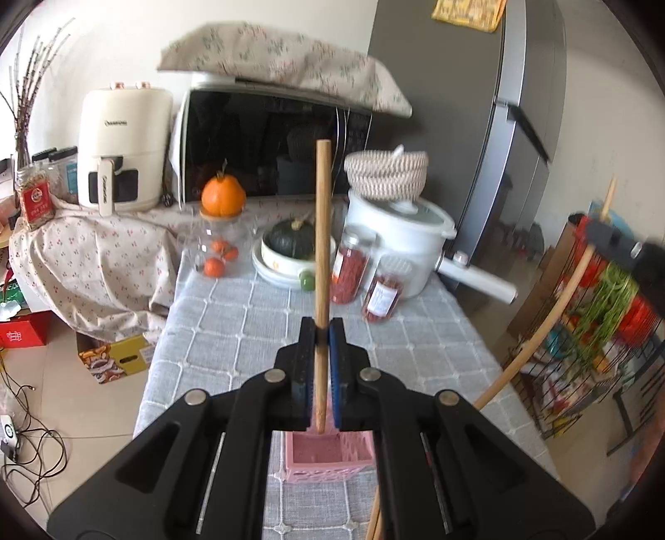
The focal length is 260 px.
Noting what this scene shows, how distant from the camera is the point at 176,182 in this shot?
0.476m

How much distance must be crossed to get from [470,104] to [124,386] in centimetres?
118.6

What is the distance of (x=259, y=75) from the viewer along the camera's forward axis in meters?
0.376

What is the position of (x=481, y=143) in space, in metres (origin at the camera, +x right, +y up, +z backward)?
(0.404, 0.297, -0.503)

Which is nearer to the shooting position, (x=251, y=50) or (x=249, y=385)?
(x=249, y=385)

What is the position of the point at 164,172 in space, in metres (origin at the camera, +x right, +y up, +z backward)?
(-0.371, 0.211, -0.498)

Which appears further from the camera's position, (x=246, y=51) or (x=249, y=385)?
(x=246, y=51)

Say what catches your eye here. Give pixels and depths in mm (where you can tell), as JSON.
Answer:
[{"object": "pink slotted holder", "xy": [328, 459]}, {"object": "microwave", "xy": [270, 146], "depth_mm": 501}, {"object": "wire rack", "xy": [590, 345]}, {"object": "bowl", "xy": [285, 264], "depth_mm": 449}, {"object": "thick wooden stick", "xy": [322, 233], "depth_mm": 117}, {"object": "white pot", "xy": [399, 245], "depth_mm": 442}]

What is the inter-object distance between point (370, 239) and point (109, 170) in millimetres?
504

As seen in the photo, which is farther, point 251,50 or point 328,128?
point 328,128

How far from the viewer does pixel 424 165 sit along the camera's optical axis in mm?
440

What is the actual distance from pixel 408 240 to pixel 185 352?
0.407 m

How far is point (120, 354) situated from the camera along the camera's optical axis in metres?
0.464

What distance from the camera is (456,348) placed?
42.0 cm

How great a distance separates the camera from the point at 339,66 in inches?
17.40

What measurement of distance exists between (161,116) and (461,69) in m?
0.762

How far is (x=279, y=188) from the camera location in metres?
0.576

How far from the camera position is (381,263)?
41.2 cm
